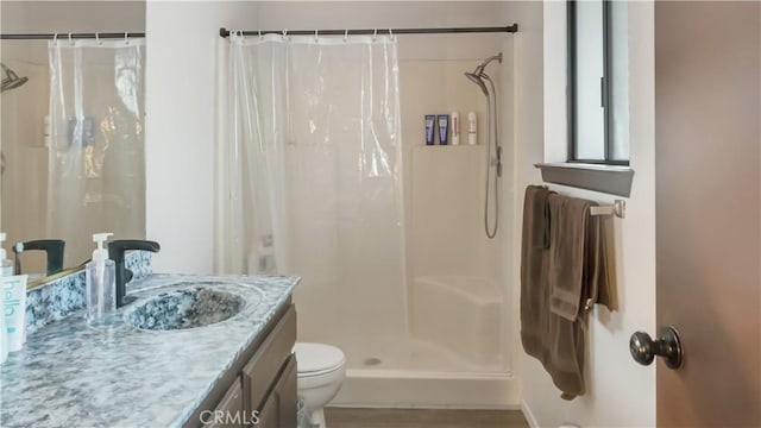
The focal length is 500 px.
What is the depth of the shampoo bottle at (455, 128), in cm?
317.2
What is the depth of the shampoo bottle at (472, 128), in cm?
314.3
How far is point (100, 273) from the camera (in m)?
1.331
